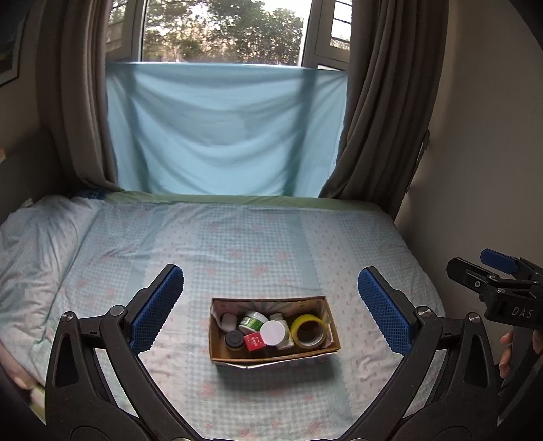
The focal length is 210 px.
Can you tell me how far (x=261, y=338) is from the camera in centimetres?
41.7

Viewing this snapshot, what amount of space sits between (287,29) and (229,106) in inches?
19.73

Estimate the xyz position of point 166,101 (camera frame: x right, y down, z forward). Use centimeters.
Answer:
(-52.2, -52.7, 84.7)

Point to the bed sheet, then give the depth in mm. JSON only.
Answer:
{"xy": [237, 244], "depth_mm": 761}

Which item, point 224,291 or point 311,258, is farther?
point 311,258

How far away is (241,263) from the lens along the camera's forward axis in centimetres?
70.1

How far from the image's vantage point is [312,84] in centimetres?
88.7

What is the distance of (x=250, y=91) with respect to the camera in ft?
2.898

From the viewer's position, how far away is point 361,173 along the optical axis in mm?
973

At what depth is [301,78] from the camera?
0.865 metres

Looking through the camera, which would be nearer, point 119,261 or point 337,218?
point 119,261

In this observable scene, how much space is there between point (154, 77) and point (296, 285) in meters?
1.113

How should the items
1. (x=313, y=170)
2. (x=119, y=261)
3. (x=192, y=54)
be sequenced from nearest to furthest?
(x=119, y=261) < (x=192, y=54) < (x=313, y=170)

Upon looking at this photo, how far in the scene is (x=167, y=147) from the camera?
3.259 feet

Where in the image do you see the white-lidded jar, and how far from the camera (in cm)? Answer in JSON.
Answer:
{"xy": [272, 332], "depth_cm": 45.2}

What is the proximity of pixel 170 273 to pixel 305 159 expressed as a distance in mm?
1123

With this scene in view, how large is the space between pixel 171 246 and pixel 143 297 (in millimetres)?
712

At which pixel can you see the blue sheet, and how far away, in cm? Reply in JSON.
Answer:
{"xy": [221, 129], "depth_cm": 97.4}

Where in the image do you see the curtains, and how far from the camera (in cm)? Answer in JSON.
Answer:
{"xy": [383, 101], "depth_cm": 72.3}

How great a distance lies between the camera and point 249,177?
1160 mm

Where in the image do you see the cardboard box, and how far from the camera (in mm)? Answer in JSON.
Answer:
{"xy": [237, 353], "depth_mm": 455}

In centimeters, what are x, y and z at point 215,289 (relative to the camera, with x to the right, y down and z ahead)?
(-17.6, 25.8, 60.6)

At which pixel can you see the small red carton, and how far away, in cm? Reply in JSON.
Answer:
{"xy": [254, 341], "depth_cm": 41.0}
